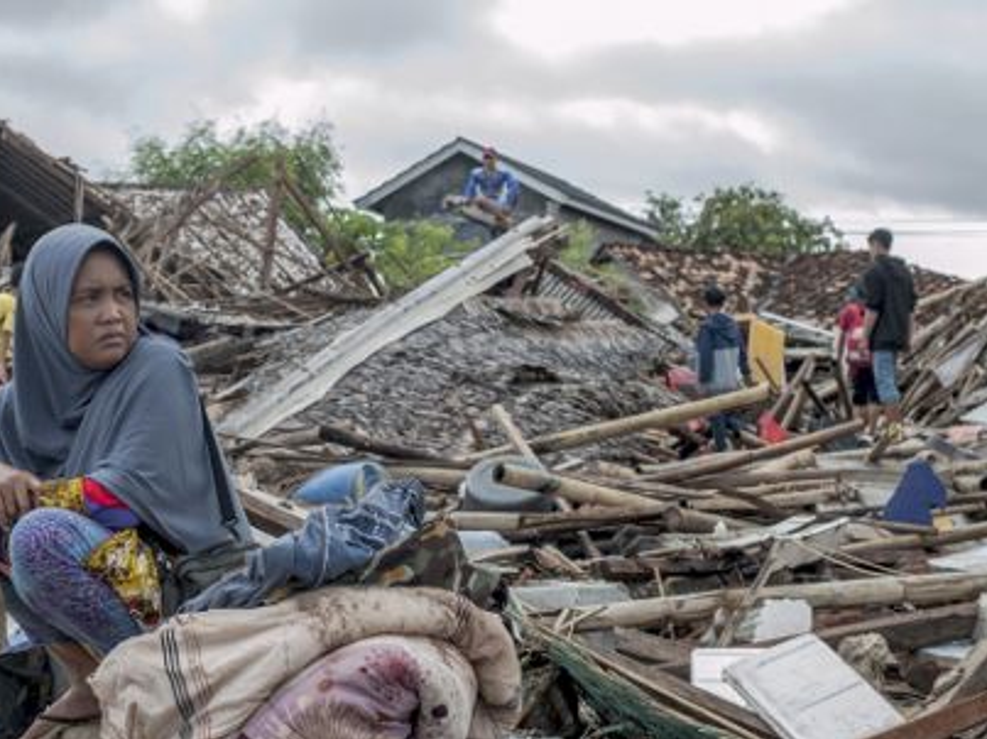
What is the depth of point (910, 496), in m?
8.12
